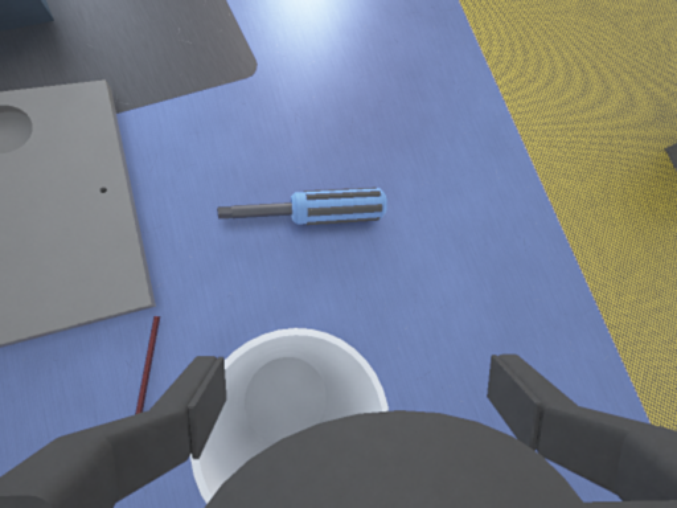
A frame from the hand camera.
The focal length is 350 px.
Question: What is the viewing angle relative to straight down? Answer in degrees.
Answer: 18

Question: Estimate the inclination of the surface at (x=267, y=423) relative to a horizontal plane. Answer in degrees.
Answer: 0

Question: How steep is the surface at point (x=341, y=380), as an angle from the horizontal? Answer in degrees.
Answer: 82

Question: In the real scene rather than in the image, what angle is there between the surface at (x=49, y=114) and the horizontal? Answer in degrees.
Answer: 0

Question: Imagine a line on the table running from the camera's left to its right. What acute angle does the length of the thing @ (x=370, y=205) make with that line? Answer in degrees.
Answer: 8

